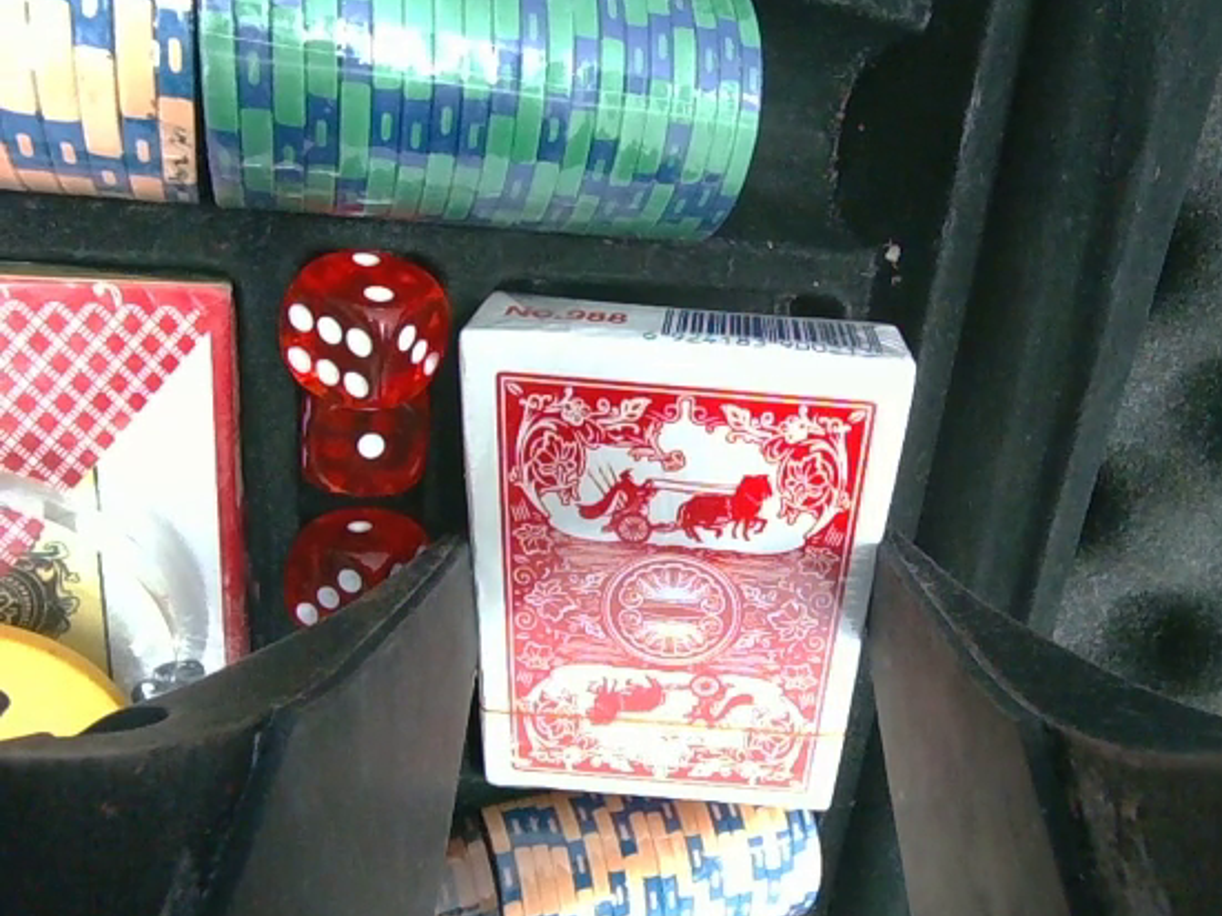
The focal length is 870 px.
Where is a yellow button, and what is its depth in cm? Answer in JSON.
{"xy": [56, 695], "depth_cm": 10.9}
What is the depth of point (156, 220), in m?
0.11
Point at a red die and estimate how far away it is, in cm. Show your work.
Position in the image: (367, 318)
Edges: (351, 405), (378, 254)
Apparent size = √((378 - 351)² + (405 - 254)²) = 153 px
True size ≈ 2.2 cm
Distance = focal length · true size / apparent size = 870 · 2.2 / 153 = 12.5 cm
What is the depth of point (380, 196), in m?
0.11
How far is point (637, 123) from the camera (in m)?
0.11
